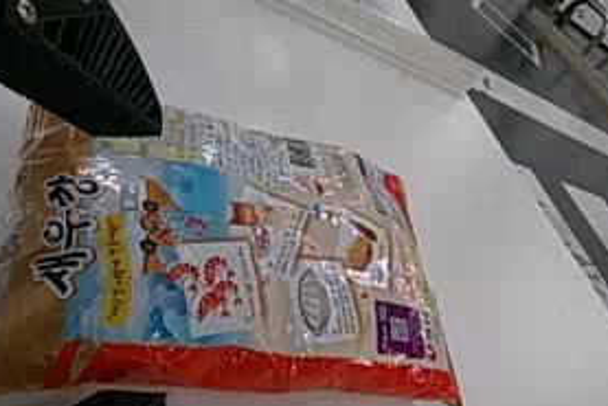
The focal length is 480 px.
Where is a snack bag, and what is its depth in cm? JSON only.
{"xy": [209, 264], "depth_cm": 18.9}
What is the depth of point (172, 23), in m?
0.381
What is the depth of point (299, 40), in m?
0.491
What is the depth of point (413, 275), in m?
0.254
